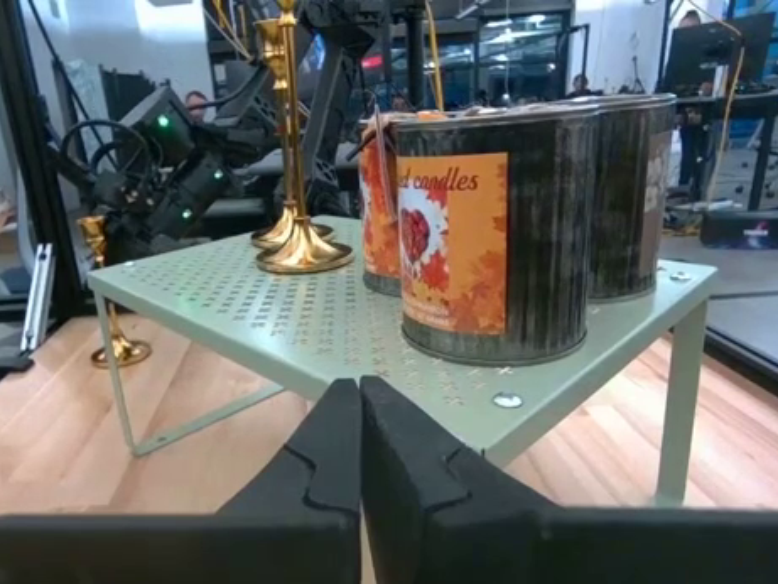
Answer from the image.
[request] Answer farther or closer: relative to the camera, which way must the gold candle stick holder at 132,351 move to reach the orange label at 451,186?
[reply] closer
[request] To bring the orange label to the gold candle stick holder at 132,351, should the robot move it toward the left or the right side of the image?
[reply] left
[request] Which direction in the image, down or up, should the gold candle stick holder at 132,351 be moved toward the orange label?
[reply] up
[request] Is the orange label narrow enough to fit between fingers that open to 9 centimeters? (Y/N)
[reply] Y
